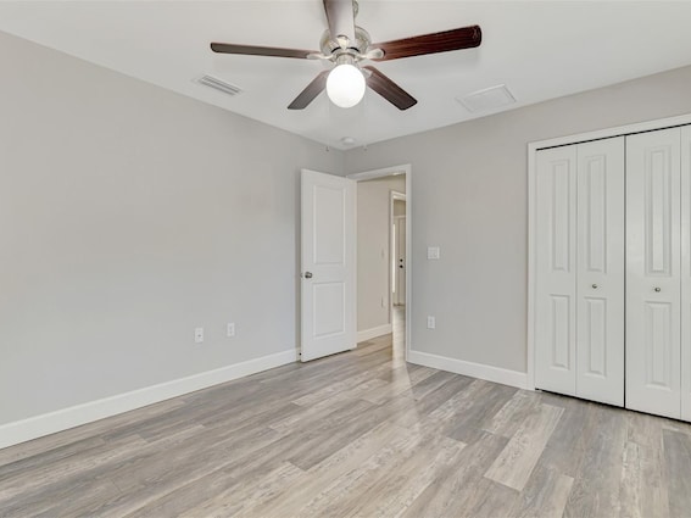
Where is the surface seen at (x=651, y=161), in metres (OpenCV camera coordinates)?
(2.21, -0.70, 2.49)

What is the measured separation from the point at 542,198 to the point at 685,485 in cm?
204

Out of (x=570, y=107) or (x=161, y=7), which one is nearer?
(x=161, y=7)

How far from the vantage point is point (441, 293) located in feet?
11.6

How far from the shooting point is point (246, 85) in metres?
2.73

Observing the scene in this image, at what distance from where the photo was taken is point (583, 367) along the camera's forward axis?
9.03 ft

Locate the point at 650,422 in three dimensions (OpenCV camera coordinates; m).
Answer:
(2.11, 1.13, 2.38)

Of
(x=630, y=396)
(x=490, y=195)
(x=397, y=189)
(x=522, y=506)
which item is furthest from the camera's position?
(x=397, y=189)

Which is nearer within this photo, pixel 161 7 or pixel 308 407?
pixel 161 7

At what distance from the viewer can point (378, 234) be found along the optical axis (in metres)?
5.04

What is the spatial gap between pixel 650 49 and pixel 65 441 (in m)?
4.43

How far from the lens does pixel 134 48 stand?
2.26 metres

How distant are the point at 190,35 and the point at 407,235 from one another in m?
2.58

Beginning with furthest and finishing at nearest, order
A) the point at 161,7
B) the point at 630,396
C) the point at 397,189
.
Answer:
the point at 397,189
the point at 630,396
the point at 161,7

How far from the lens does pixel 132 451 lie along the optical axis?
207cm

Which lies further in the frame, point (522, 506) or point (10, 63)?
point (10, 63)

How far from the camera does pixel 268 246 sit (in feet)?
11.7

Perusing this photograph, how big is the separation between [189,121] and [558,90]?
3021 mm

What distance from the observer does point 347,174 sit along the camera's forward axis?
435cm

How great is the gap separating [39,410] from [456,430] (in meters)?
2.69

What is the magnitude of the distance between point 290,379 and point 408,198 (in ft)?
7.26

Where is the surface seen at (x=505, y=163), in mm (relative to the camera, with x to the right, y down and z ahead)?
(1448, -861, 3131)

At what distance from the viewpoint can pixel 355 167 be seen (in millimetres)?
4284
